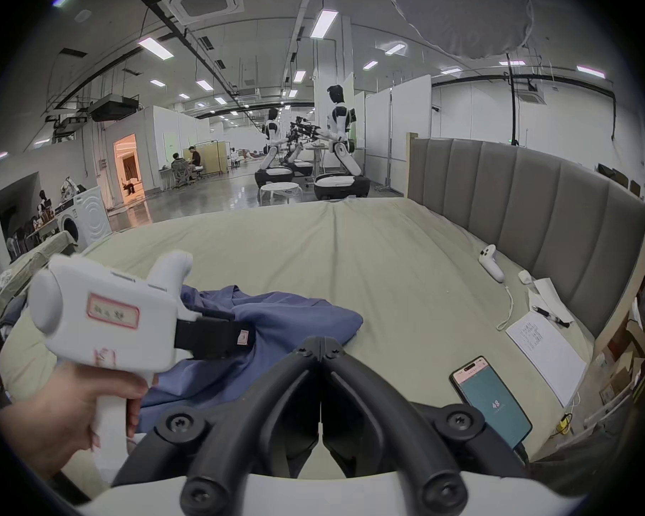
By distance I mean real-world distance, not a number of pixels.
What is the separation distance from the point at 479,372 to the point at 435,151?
0.888 meters

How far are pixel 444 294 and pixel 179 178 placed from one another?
25.055ft

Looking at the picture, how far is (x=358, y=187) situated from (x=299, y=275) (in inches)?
87.27

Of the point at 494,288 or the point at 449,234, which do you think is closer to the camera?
the point at 494,288

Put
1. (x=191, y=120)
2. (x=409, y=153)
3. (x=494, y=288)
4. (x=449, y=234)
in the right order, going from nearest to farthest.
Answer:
(x=494, y=288) → (x=449, y=234) → (x=409, y=153) → (x=191, y=120)

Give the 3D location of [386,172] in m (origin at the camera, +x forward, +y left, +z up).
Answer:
(3.241, -1.125, 1.487)

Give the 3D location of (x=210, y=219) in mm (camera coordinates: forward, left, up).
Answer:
(829, 512, 174)

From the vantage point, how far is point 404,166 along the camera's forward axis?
2.689 m

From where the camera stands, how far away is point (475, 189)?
0.578m

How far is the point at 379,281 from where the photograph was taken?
0.423 meters

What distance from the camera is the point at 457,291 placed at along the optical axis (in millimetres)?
376

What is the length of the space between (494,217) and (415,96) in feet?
8.419

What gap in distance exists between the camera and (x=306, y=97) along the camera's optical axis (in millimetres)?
6365

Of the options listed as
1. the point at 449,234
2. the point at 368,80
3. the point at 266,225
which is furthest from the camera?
the point at 368,80

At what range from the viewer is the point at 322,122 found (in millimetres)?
4989

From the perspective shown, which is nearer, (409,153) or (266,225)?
(266,225)

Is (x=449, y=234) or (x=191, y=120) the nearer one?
(x=449, y=234)

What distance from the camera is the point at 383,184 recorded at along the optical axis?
3.418m

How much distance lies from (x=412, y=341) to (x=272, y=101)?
910.3cm

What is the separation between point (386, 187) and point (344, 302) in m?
3.325

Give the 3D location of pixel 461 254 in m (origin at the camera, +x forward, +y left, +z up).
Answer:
(0.505, -0.408, 0.007)

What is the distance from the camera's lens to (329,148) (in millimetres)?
2369

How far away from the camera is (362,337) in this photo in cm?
30.2
